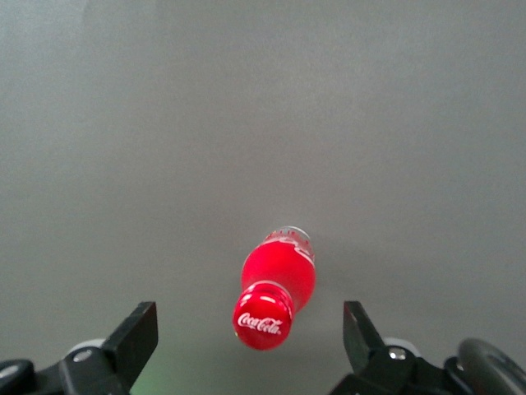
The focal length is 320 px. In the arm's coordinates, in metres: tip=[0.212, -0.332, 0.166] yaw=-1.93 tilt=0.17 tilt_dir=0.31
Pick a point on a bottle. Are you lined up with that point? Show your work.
Bottle: at (278, 273)
Where the gripper would land: (246, 306)
Gap right in the image ≈ 0.012 m
Gap up in the image ≈ 0.009 m
Image right, in the arm's axes = (cos(yaw), sin(yaw)) = (cos(-1.93), sin(-1.93)) = (-0.352, -0.936)
Image up, in the arm's axes = (-sin(yaw), cos(yaw)) = (0.936, -0.352)
Move = gap right * image right + gap up * image up = 0.012 * (-0.352, -0.936) + 0.009 * (0.936, -0.352) = (0.004, -0.014) m
Target = tip + move = (0.212, -0.332) + (0.004, -0.014) = (0.216, -0.346) m
Distance to move = sqrt(0.004^2 + (-0.014)^2) = 0.015 m
Lined up (within 0.02 m)? 0.015 < 0.02, so yes
